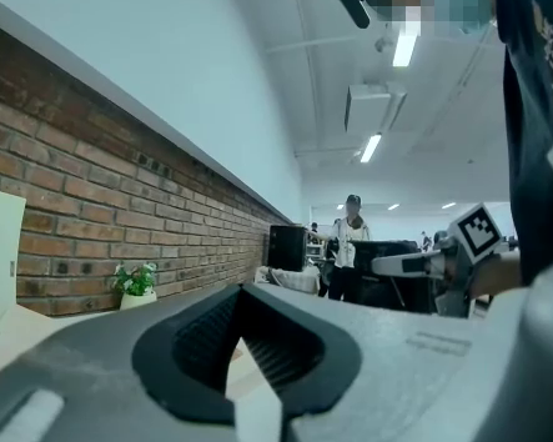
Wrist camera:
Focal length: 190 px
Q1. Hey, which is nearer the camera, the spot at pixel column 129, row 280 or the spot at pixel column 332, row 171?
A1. spot at pixel column 129, row 280

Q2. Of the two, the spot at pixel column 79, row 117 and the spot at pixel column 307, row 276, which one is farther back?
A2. spot at pixel column 307, row 276

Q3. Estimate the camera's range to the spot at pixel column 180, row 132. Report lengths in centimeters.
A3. 58

